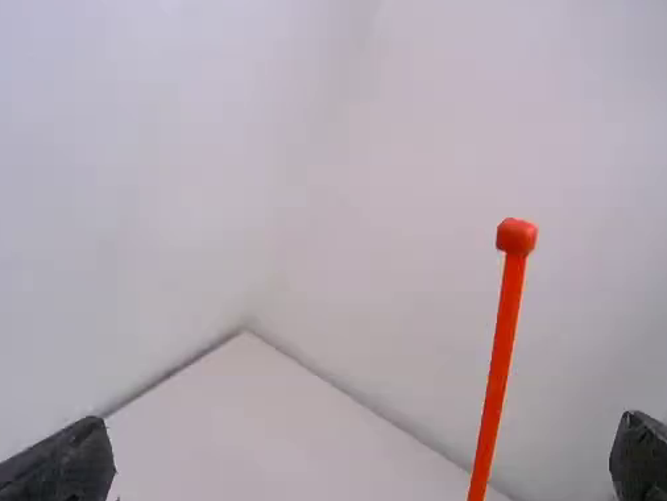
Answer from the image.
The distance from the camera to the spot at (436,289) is 943mm.
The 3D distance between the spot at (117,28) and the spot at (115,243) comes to 239mm.
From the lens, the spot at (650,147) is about 773mm away.
